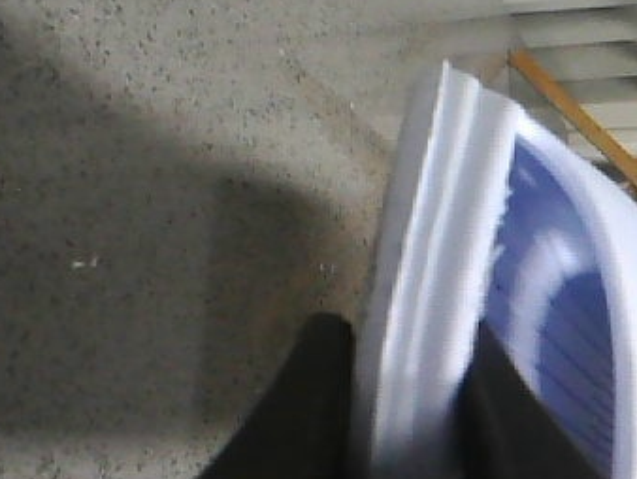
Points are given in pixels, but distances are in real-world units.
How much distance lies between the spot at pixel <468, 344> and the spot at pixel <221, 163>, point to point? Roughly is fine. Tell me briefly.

Around 0.28 m, point to point.

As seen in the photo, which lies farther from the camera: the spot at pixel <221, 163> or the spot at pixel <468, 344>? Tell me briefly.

The spot at pixel <221, 163>, by depth.

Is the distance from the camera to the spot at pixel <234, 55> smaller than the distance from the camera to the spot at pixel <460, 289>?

No

